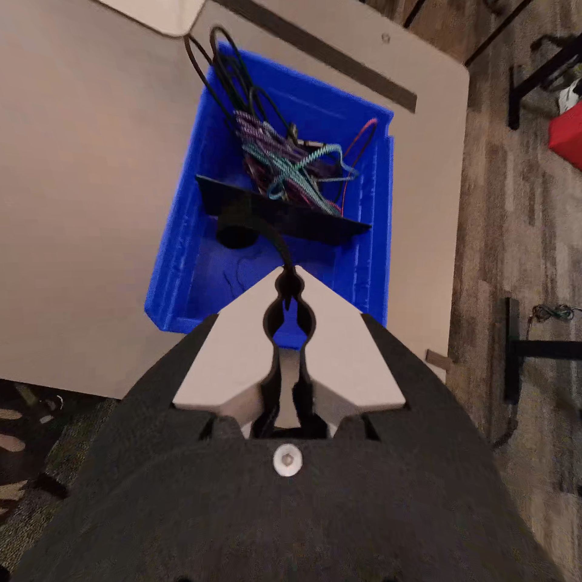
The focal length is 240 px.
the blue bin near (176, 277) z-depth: 23.7 centimeters
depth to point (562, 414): 138.8 centimeters
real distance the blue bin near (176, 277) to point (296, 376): 18.5 centimeters
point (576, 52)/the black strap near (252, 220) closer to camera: the black strap near (252, 220)
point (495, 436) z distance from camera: 123.2 centimeters
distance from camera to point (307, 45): 41.4 centimeters
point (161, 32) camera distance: 34.1 centimeters
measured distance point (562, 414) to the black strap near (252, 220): 213.3 centimeters
